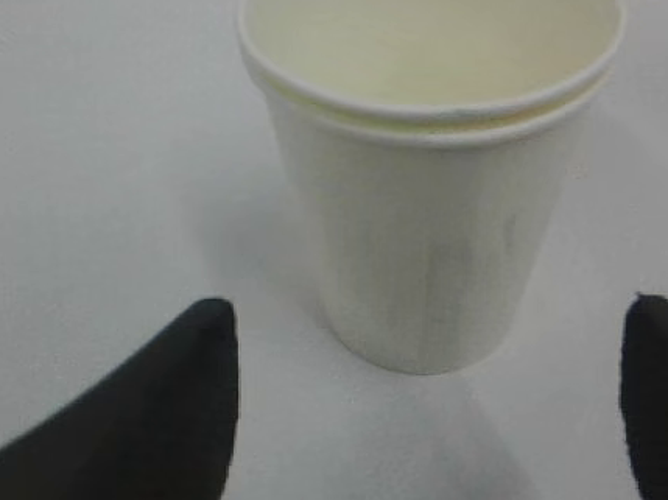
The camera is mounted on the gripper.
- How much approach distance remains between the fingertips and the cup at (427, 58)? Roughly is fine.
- About 7cm.
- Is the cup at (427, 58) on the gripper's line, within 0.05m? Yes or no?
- Yes
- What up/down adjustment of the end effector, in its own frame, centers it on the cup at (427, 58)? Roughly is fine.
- Up 3cm.
